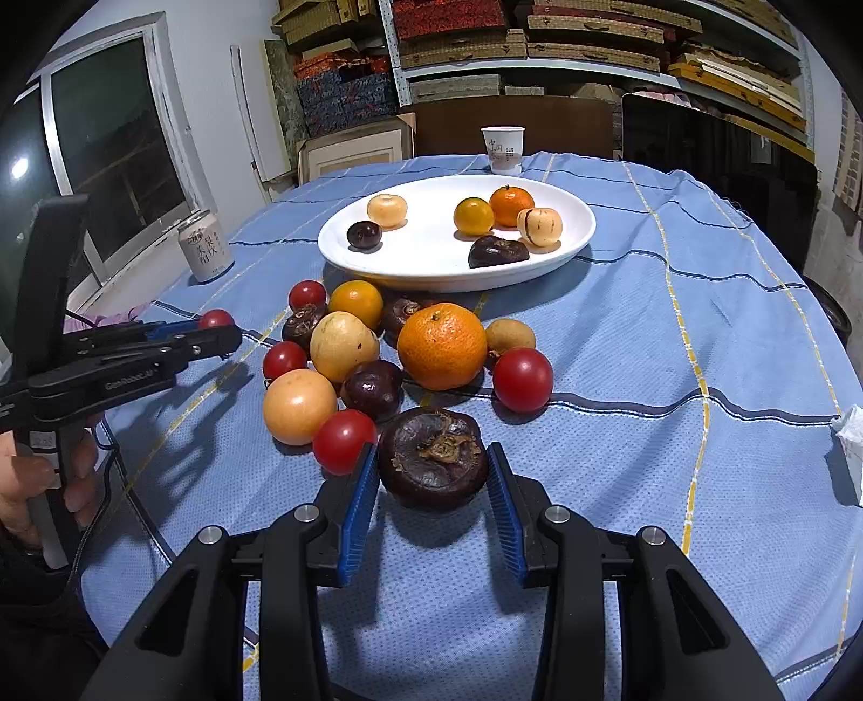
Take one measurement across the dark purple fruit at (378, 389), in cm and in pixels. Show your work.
Actual size ~ 2.9 cm
Edges: (349, 374), (401, 401)
Apparent size = sqrt((401 - 349)**2 + (401 - 374)**2) = 59 px
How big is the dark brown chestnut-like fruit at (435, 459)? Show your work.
Actual size ~ 3.8 cm
Edges: (378, 459), (486, 459)
Apparent size = 486 - 378 = 108 px
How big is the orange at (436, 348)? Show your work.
Actual size ~ 4.5 cm
Edges: (401, 362), (484, 331)
Apparent size = sqrt((484 - 401)**2 + (362 - 331)**2) = 89 px
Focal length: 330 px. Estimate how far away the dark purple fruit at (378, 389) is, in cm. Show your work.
Distance from the camera = focal length * actual size / apparent size = 330 * 2.9 / 59 = 16.2 cm
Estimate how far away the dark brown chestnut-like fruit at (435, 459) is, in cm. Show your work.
Distance from the camera = focal length * actual size / apparent size = 330 * 3.8 / 108 = 11.6 cm
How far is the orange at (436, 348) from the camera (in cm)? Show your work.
Distance from the camera = focal length * actual size / apparent size = 330 * 4.5 / 89 = 16.7 cm
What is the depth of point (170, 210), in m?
0.973
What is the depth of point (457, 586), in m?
0.108
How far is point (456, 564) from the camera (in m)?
0.115
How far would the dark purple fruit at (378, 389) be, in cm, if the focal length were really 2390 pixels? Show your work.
Distance from the camera = focal length * actual size / apparent size = 2390 * 2.9 / 59 = 117.5 cm
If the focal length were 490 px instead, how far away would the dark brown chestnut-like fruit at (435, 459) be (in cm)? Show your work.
Distance from the camera = focal length * actual size / apparent size = 490 * 3.8 / 108 = 17.2 cm
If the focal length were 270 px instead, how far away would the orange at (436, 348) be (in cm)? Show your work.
Distance from the camera = focal length * actual size / apparent size = 270 * 4.5 / 89 = 13.7 cm
